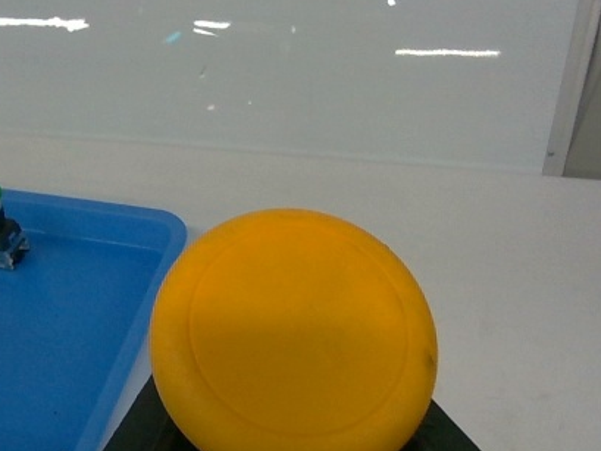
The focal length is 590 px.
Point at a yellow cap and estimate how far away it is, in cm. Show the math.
Pixel: (296, 353)
Edges: (150, 348), (435, 348)
Size in the image = 435 − 150 = 285 px
True size ≈ 3.6 cm
Distance = focal length × true size / size in the image = 590 × 3.6 / 285 = 7.5 cm
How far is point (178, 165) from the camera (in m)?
0.621
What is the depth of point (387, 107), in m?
0.599
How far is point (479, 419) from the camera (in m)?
0.398
